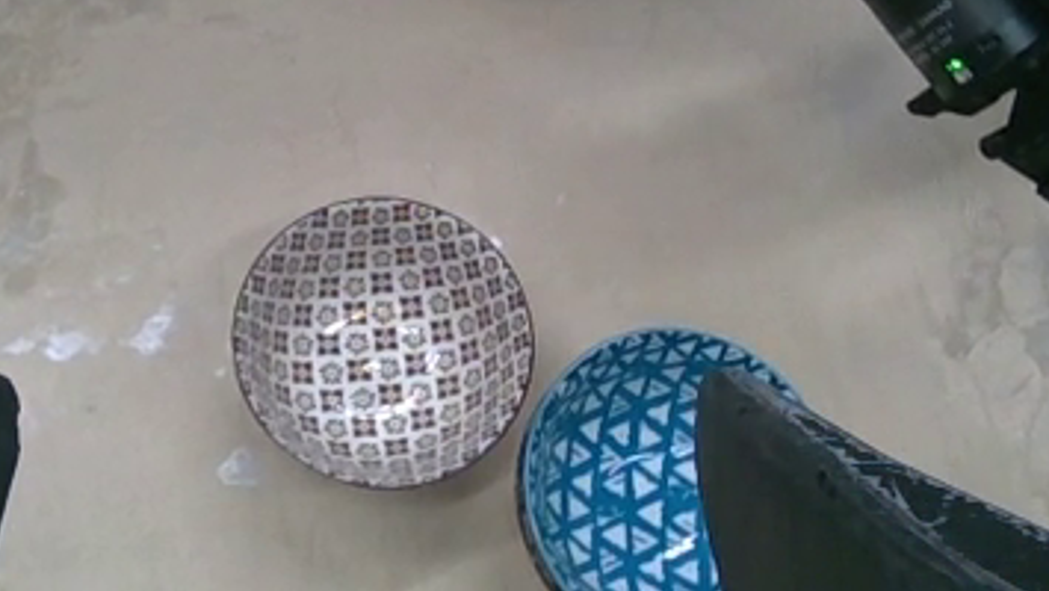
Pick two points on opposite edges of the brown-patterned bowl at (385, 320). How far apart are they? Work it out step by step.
Physical span ≈ 11.4 cm
Edges: (234, 342), (533, 342)
Span in the image = 533 - 234 = 299 px
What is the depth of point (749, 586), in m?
0.126
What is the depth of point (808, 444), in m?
0.113
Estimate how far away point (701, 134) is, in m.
0.561
